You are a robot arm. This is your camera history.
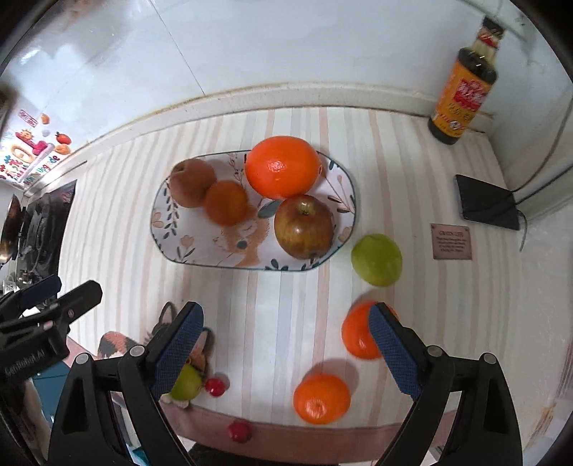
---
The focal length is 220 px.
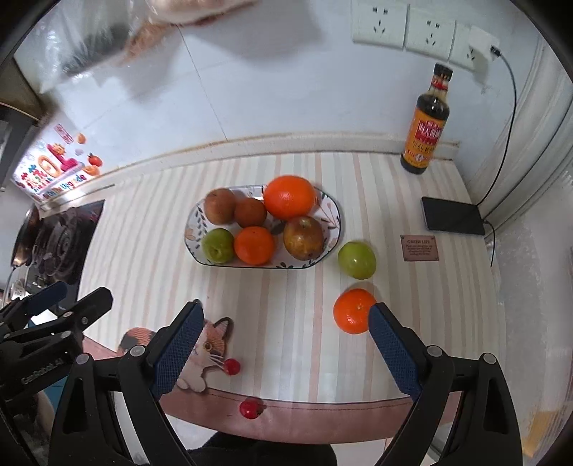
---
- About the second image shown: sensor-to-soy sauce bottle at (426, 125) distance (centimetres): 29.0
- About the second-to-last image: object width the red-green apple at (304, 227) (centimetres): 6.0
